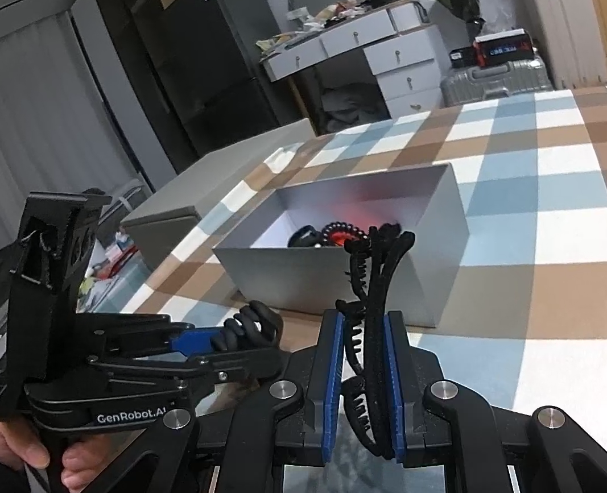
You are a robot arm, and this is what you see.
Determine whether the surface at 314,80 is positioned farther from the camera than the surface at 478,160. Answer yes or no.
Yes.
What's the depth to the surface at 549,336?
0.150 meters.
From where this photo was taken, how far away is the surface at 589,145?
0.262 meters.
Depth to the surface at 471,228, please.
0.258 meters.
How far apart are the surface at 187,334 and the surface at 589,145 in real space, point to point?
0.402 meters.
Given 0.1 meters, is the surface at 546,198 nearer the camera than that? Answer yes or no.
No.
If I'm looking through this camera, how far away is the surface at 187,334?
0.210 meters.
